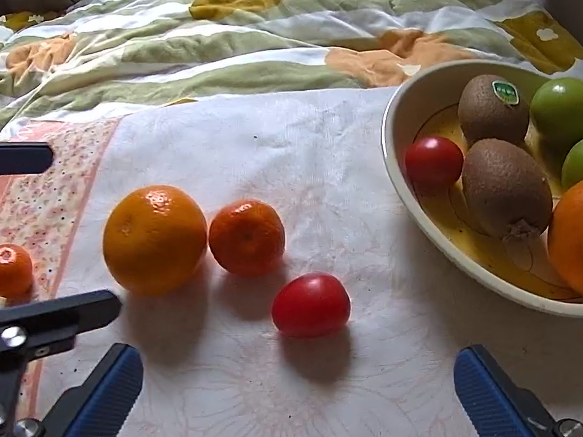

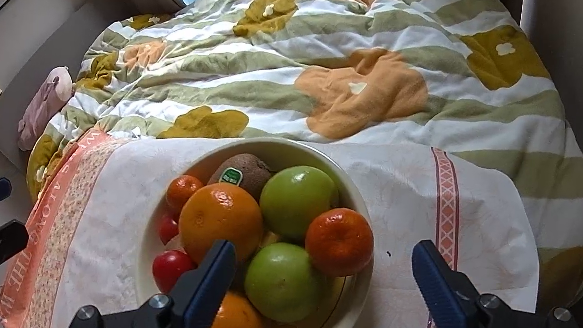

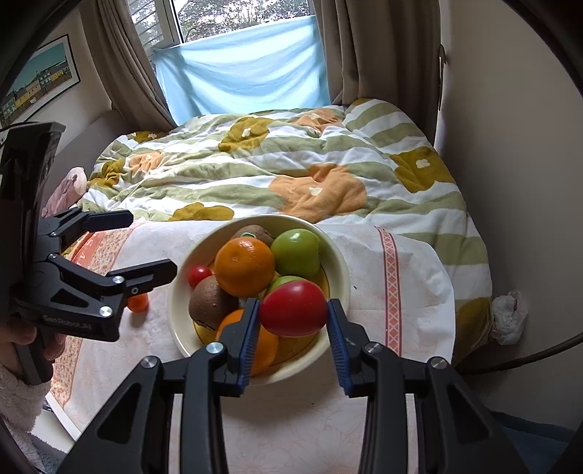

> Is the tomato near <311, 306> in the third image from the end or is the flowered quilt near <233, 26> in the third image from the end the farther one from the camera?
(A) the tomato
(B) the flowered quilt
B
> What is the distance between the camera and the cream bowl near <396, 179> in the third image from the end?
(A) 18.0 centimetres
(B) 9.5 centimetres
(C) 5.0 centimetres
A
